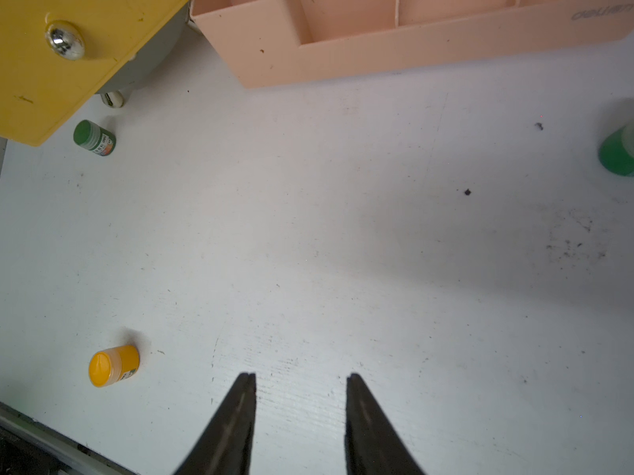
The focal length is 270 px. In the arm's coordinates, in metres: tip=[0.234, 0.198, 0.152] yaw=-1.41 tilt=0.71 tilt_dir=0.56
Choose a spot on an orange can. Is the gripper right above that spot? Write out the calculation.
Orange can: pixel (115, 363)
Spot straight below the gripper: (348, 328)
Gap right in the image ~ -0.235 m
Gap up in the image ~ -0.041 m
Image right, in the arm's axes = (cos(yaw), sin(yaw)) = (cos(-1.41), sin(-1.41)) = (0.160, -0.987)
Image up, in the arm's axes = (-sin(yaw), cos(yaw)) = (0.987, 0.160)
Move = gap right * image right + gap up * image up = -0.235 * (0.160, -0.987) + (-0.041) * (0.987, 0.160) = (-0.078, 0.225) m
New position = tip + move = (0.234, 0.198) + (-0.078, 0.225) = (0.156, 0.423) m
Length of the move = sqrt((-0.078)**2 + 0.225**2) = 0.238 m
Lined up (within 0.02 m)? 0.238 >= 0.02, so no
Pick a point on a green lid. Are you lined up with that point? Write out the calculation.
Green lid: pixel (83, 127)
Spot straight below the gripper: (348, 328)
Gap right in the image ~ -0.325 m
Gap up in the image ~ 0.217 m
Image right, in the arm's axes = (cos(yaw), sin(yaw)) = (cos(-1.41), sin(-1.41)) = (0.160, -0.987)
Image up, in the arm's axes = (-sin(yaw), cos(yaw)) = (0.987, 0.160)
Move = gap right * image right + gap up * image up = -0.325 * (0.160, -0.987) + 0.217 * (0.987, 0.160) = (0.162, 0.355) m
New position = tip + move = (0.234, 0.198) + (0.162, 0.355) = (0.396, 0.553) m
Length of the move = sqrt(0.162**2 + 0.355**2) = 0.390 m
Lined up (within 0.02 m)? 0.390 >= 0.02, so no
